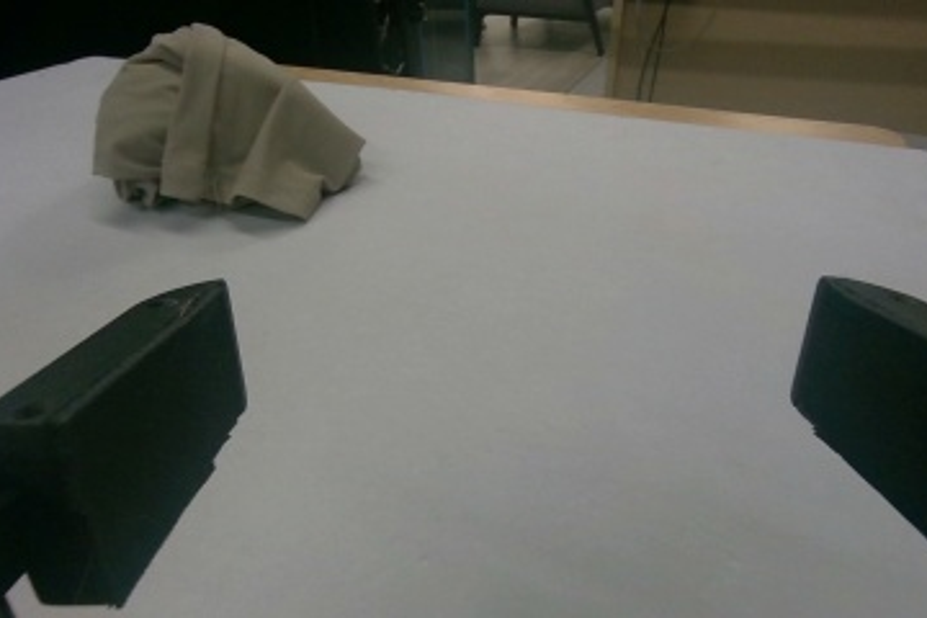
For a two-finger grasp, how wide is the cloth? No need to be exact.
90mm
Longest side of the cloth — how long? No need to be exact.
142mm
